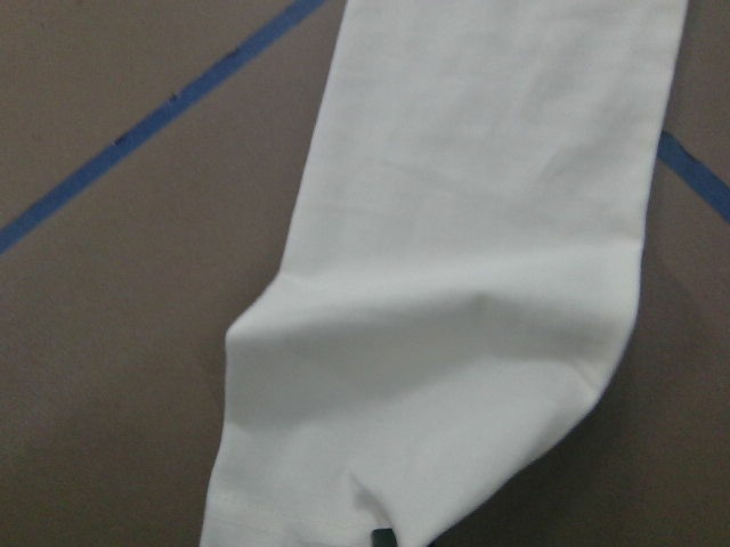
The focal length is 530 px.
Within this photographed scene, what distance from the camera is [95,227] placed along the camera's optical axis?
0.744 feet

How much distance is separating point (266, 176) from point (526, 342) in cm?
12.2

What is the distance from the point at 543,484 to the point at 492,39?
6.77 inches

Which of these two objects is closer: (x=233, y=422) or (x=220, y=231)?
(x=233, y=422)

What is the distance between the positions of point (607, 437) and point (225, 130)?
0.626ft

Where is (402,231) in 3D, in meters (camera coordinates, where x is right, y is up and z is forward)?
(0.014, 0.017, 0.203)

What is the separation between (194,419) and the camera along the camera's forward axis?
7.87 inches

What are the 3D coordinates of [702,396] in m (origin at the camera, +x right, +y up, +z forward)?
(0.113, -0.040, 0.178)

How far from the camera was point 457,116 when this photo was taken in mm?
212

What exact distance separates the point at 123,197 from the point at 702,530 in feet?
0.815

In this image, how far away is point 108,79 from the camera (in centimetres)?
24.5

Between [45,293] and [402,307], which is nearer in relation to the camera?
[402,307]

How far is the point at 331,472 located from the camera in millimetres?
186

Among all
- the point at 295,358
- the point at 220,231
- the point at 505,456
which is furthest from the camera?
the point at 220,231

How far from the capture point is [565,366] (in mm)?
183

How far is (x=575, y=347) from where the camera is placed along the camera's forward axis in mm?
182

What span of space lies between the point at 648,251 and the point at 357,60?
0.453 feet

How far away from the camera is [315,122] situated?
0.223 m

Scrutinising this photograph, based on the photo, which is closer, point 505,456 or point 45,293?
point 505,456

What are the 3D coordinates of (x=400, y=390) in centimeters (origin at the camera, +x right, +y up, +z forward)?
(1.3, -4.1, 19.0)

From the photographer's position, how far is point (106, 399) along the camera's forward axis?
0.207 m

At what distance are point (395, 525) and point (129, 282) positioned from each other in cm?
14.0

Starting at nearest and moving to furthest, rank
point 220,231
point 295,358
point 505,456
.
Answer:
point 505,456, point 295,358, point 220,231
